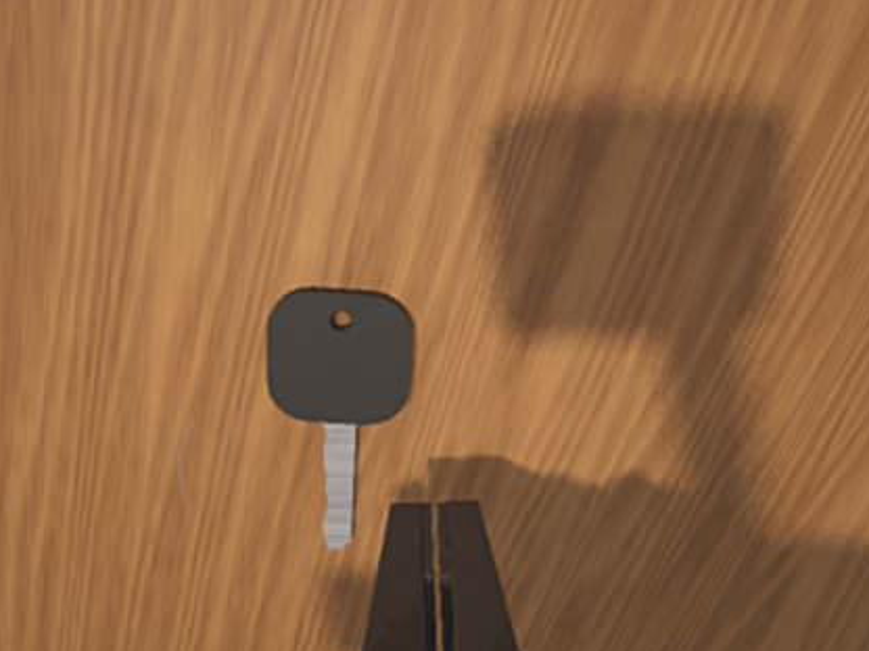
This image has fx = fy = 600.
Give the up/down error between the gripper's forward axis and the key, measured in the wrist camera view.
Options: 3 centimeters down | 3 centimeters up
3 centimeters up
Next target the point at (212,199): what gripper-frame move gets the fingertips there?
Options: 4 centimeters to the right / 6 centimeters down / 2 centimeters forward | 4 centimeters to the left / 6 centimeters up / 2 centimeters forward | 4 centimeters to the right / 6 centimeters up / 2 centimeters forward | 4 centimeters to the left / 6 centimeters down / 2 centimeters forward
4 centimeters to the left / 6 centimeters up / 2 centimeters forward
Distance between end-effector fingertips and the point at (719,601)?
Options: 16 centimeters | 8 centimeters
8 centimeters
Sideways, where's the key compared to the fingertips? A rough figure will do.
2 centimeters to the left
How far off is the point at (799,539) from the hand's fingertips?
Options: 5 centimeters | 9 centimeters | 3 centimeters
9 centimeters
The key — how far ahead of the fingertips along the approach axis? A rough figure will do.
2 centimeters
